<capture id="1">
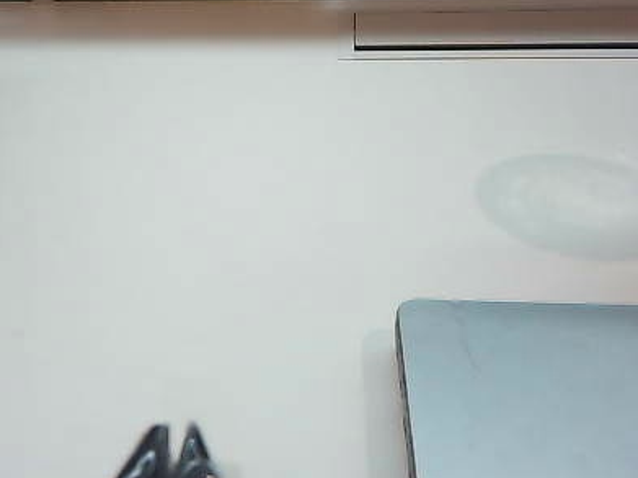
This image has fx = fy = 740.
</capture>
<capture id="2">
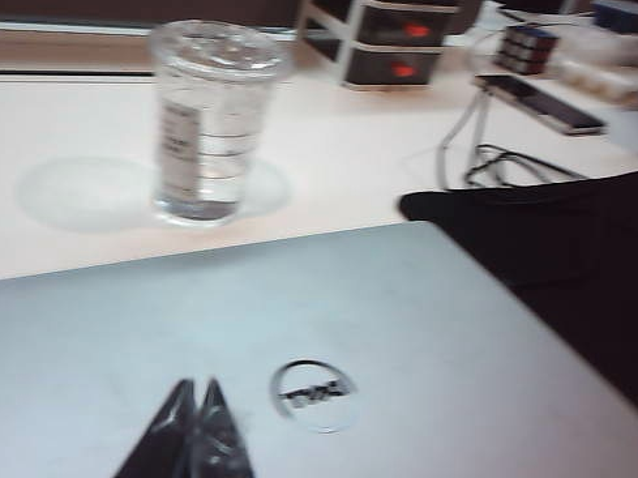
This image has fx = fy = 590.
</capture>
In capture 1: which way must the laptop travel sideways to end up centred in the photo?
left
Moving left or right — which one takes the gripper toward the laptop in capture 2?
left
